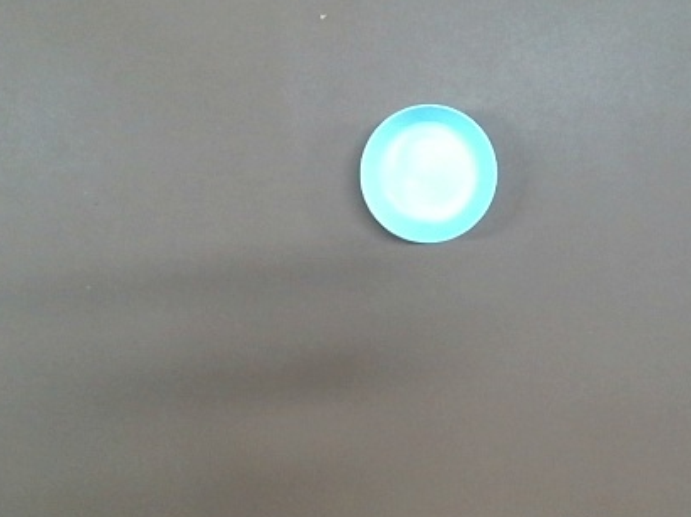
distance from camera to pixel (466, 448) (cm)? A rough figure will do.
I'd estimate 65 cm.

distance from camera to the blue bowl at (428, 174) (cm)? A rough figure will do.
I'd estimate 61 cm.

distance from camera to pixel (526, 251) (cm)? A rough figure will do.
I'd estimate 61 cm.

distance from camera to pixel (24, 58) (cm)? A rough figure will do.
I'd estimate 65 cm.

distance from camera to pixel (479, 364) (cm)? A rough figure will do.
I'd estimate 64 cm.

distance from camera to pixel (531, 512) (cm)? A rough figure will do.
I'd estimate 65 cm.

